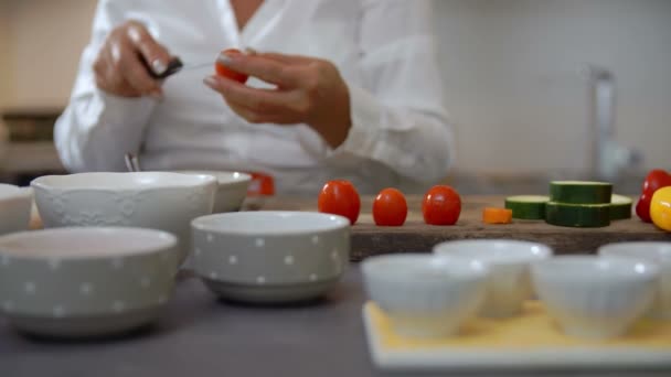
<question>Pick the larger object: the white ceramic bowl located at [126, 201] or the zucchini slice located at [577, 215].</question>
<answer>The white ceramic bowl.</answer>
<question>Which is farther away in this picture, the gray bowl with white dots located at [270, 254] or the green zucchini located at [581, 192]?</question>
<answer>The green zucchini.</answer>
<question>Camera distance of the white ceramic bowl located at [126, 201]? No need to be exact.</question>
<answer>About 81 cm.</answer>
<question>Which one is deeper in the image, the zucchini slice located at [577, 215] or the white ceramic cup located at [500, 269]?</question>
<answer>The zucchini slice.</answer>
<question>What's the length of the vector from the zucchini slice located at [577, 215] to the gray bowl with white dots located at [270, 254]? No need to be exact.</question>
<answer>About 34 cm.</answer>
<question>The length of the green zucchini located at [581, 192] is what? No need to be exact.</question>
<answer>About 5 cm.</answer>
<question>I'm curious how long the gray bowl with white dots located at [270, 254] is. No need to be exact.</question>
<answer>About 10 cm.</answer>
